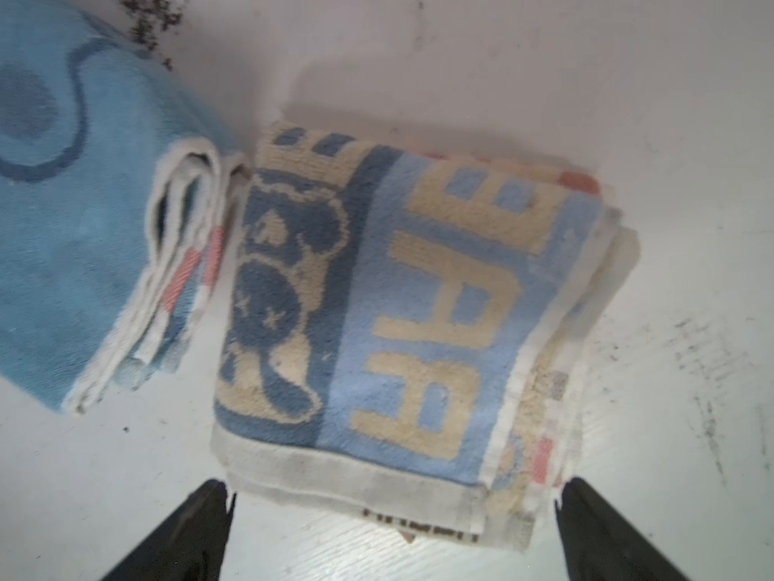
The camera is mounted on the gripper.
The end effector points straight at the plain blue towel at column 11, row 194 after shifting 15.1 cm to the left and 5.0 cm up.
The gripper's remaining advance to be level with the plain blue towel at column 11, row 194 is 8.3 cm.
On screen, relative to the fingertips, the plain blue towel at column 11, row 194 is higher.
